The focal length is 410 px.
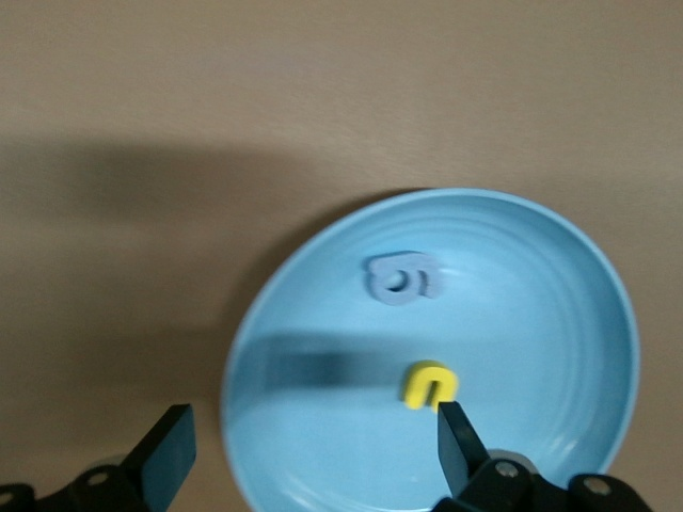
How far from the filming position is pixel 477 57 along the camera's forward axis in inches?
7.28

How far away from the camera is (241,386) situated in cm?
17.7

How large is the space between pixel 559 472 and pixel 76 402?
24.3 centimetres

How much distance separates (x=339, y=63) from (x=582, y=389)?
20.1 centimetres

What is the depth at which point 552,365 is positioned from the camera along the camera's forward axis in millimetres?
214

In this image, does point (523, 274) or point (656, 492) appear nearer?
point (523, 274)

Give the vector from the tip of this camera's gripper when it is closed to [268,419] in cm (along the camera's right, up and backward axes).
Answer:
(-2.4, -1.5, -2.6)

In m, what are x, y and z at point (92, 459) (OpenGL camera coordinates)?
(-0.119, -0.095, -0.194)

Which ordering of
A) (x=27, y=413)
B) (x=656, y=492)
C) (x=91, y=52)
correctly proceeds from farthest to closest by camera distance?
1. (x=656, y=492)
2. (x=27, y=413)
3. (x=91, y=52)

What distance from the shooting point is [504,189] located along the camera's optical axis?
0.653ft

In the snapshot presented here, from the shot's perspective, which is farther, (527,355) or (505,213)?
(527,355)

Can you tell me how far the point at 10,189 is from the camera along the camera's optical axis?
167 millimetres

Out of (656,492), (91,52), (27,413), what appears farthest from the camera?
(656,492)

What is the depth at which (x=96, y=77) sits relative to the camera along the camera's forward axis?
164 millimetres

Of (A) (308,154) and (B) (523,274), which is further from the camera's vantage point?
(B) (523,274)

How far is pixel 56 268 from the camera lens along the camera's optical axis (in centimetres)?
17.5

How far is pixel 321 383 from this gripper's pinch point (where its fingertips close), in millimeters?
35

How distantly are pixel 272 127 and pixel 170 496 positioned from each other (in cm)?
14.2

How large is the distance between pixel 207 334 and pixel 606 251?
0.20 metres

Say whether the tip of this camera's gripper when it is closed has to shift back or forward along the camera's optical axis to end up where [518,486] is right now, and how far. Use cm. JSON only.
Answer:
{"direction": "back", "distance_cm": 6.6}

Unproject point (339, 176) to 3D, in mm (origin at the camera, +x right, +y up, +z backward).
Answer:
(-2, 36, -186)

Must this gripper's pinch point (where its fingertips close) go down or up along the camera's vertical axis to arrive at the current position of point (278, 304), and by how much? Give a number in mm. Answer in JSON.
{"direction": "up", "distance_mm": 40}

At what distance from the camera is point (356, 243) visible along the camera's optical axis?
0.18 m

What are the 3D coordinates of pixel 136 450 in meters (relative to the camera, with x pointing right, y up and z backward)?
(-0.059, -0.055, -0.116)

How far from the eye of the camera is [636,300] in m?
0.22

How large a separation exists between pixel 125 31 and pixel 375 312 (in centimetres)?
15.7

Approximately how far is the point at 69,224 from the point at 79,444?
4.07 inches
